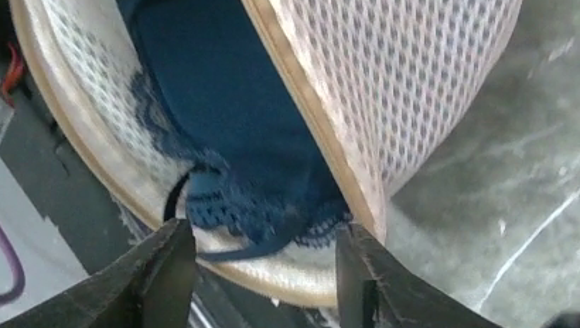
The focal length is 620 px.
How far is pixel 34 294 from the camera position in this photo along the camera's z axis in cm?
41.2

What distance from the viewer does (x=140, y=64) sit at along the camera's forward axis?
0.639 feet

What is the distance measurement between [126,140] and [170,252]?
0.091m

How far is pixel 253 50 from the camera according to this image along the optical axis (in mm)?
179

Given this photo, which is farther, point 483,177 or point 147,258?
point 483,177

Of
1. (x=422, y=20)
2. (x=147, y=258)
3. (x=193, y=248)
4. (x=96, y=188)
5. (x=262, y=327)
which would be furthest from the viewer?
(x=96, y=188)

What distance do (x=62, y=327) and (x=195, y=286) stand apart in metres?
0.260

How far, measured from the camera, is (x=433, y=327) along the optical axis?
8.1cm

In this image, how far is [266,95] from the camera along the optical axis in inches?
7.00

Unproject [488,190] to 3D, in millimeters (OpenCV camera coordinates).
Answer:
(82, 11, 253)

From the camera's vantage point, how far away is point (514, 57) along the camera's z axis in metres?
0.244

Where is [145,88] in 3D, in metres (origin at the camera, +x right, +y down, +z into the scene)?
(-0.046, -0.024, 0.195)

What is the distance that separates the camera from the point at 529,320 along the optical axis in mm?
249

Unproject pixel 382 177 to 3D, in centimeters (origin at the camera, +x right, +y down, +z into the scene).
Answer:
(2.6, 0.4, 17.4)

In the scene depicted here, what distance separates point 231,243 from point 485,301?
124mm

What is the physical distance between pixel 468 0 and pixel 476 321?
0.368 feet

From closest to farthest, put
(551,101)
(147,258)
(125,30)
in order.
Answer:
(147,258) < (125,30) < (551,101)

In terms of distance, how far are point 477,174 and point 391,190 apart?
8.7 cm

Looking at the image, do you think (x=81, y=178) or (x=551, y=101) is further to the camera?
(x=81, y=178)

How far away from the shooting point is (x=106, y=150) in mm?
201

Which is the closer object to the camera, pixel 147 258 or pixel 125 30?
pixel 147 258

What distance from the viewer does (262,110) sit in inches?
7.02

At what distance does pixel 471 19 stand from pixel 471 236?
114mm
